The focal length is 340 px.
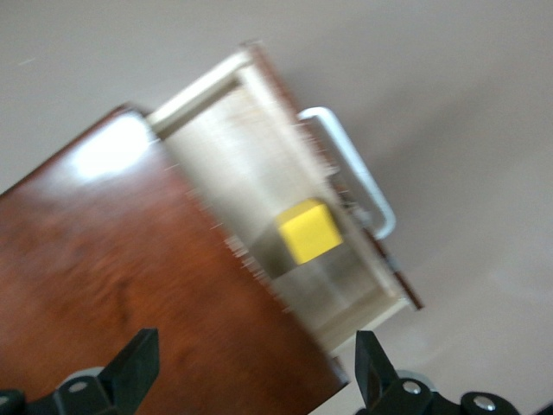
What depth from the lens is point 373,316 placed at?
1.336ft

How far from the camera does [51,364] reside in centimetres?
30.3

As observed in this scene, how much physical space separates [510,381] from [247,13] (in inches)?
31.27

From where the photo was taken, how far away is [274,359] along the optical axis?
0.332 meters

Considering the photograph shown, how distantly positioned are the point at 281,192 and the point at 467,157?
30.6cm

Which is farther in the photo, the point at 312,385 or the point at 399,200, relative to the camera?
the point at 399,200

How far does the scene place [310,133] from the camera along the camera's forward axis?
318 millimetres

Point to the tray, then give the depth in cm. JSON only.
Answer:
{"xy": [233, 156], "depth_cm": 48.6}

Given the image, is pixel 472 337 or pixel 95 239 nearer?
pixel 95 239

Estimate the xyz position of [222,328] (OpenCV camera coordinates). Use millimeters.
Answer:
(-54, 112, 318)

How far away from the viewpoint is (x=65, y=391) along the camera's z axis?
10.2 cm

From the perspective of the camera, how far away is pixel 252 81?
344mm

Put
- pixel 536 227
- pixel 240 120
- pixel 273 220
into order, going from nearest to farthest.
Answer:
pixel 240 120 → pixel 273 220 → pixel 536 227

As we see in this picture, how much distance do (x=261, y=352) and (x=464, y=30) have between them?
0.530m

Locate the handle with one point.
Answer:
[354,169]

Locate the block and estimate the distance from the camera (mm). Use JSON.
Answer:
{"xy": [307, 232], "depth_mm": 386}

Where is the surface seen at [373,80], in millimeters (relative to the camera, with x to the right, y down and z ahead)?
(140, -193, 493)

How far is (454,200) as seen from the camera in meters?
0.547

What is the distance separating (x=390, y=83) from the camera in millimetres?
497

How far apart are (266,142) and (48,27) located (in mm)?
317
